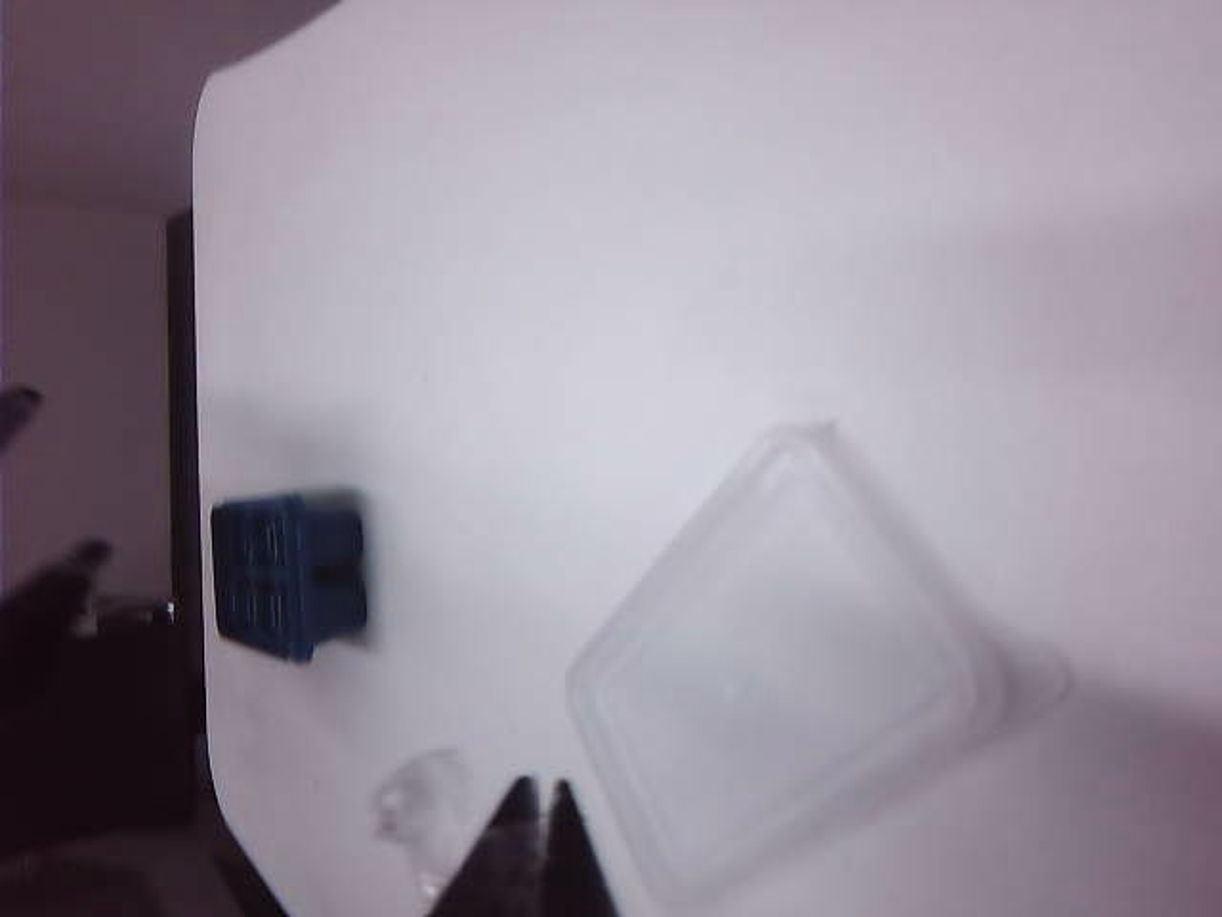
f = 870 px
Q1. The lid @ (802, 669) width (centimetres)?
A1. 7.3

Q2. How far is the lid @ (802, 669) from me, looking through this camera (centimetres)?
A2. 18.9

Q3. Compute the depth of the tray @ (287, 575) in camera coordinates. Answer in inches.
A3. 13.8

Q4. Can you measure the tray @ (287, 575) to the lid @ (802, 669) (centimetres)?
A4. 23.7

